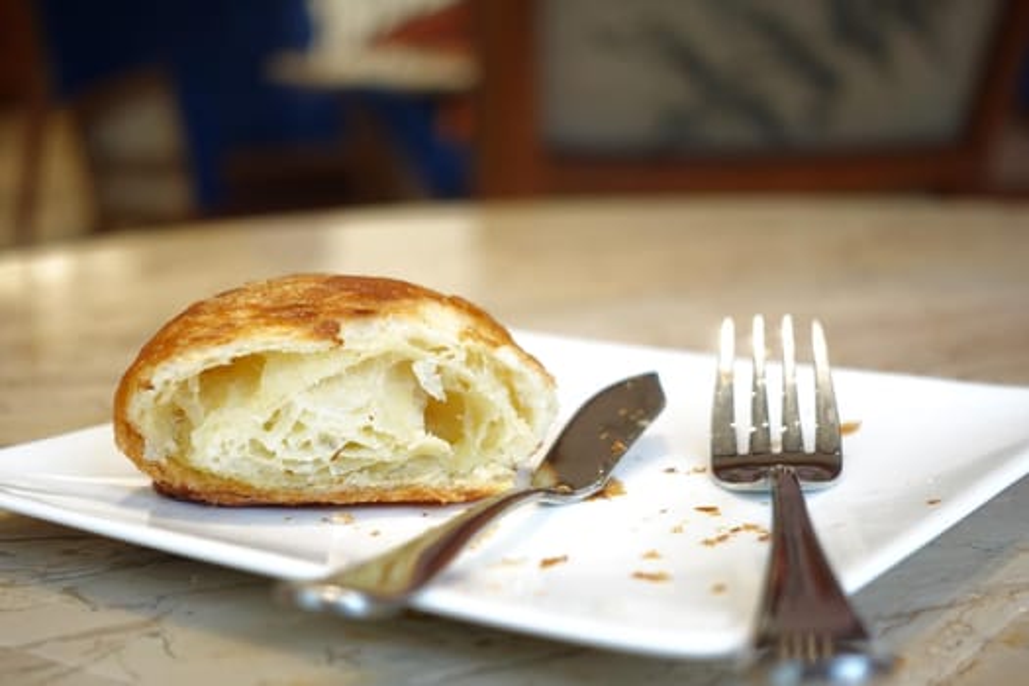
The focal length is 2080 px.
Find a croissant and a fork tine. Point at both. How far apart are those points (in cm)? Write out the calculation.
Croissant: pixel (334, 396), depth ≈ 39.3 cm
Fork tine: pixel (759, 394), depth ≈ 43.0 cm
Difference across the image ≈ 8.5 cm
Depth difference = 43.0 - 39.3 = 3.7 cm
Distance = sqrt(difference across the image^2 + depth difference^2) = sqrt(8.5^2 + 3.7^2) = 9.3 cm
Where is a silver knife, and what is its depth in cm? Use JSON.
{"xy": [547, 487], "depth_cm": 38.9}
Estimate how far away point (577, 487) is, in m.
0.39
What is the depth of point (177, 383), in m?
0.39
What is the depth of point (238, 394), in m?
0.40
